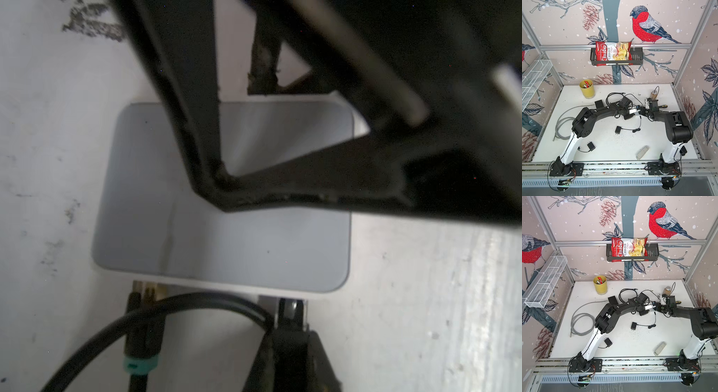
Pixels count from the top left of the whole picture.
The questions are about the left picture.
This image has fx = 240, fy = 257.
Depth of the plug at column 287, row 310 from the viewer, in cm? 8.6 cm
Aligning with the plug at column 287, row 310. Lateral correction? Vertical correction, in cm? Right: 0.0 cm; up: 1.8 cm
